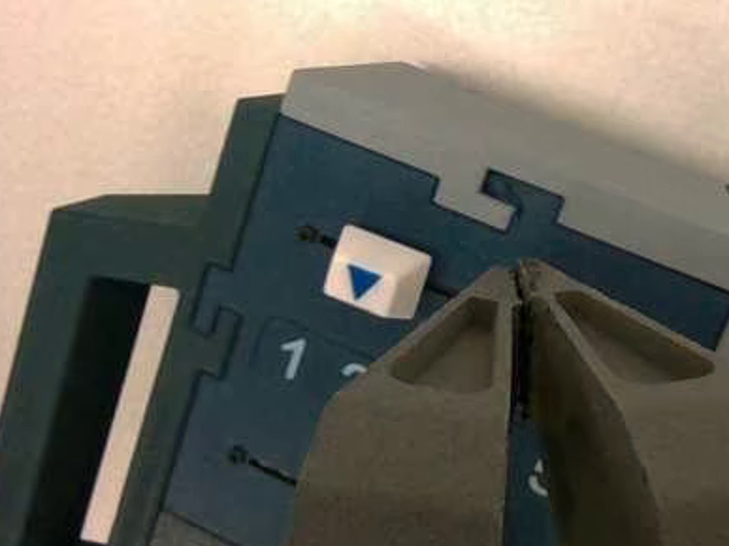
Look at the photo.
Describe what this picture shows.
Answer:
A gripper with two brownish-grey fingers is over a dark blue panel that has white numbers, a white knob with a blue mark, and grey and dark green edge pieces, all on a pale surface.
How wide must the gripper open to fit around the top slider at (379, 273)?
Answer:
roughly 1.9 centimeters
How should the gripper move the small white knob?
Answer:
Gently, along its slot
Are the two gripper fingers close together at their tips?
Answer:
Yes, nearly touching
